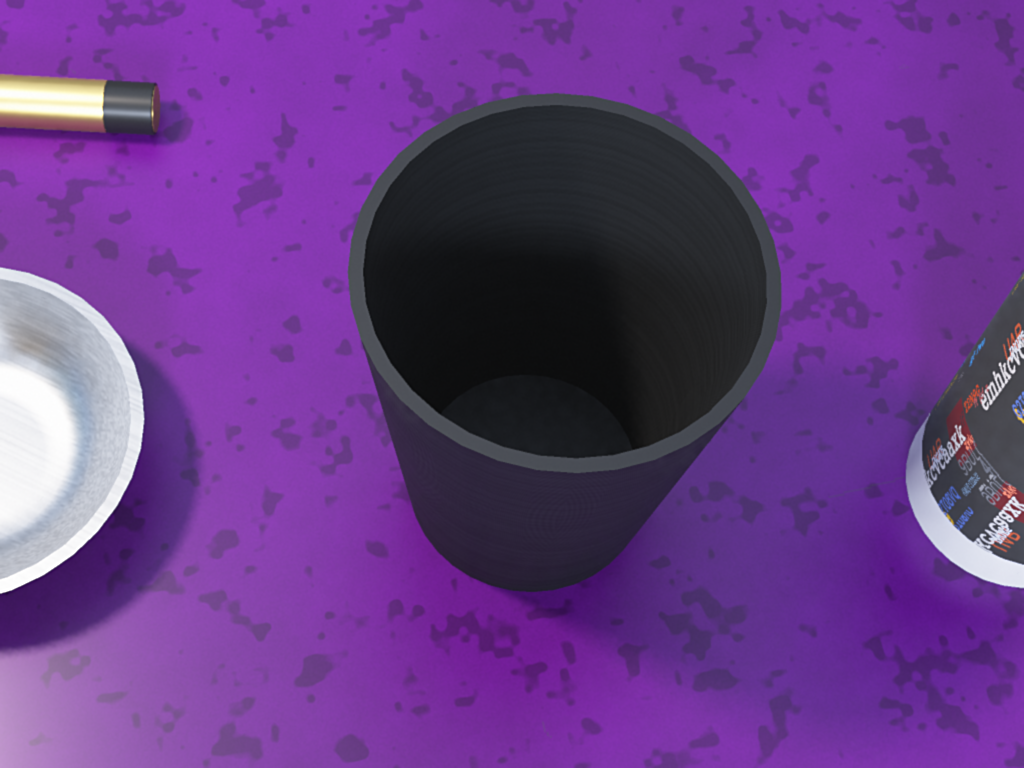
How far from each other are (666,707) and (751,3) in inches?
8.52

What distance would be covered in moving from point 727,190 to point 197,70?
0.633ft

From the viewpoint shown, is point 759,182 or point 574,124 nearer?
point 574,124

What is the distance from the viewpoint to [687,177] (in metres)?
0.366

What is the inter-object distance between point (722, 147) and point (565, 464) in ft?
0.617

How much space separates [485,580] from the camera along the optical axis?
423 mm

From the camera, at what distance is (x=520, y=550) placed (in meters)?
0.386

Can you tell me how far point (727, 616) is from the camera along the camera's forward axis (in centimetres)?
42.6

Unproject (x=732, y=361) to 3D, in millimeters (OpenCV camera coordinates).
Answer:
(46, -5, 362)

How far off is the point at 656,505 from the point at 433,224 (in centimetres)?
8.0

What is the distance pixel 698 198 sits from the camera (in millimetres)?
367

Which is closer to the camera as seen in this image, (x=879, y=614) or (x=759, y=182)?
(x=879, y=614)

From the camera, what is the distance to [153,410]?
1.445 ft

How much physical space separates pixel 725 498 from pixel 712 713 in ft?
0.185

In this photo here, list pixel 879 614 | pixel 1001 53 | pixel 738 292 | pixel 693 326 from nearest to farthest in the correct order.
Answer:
1. pixel 738 292
2. pixel 693 326
3. pixel 879 614
4. pixel 1001 53

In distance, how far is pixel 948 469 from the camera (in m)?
0.415

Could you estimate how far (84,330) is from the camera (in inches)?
16.84

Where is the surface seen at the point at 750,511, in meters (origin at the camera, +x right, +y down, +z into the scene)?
(0.061, 0.032, 0.439)

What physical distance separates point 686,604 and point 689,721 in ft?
0.097

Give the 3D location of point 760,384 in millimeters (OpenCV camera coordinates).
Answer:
(66, 0, 455)

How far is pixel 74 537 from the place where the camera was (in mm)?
400

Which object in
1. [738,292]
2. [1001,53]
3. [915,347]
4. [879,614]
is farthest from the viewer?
[1001,53]
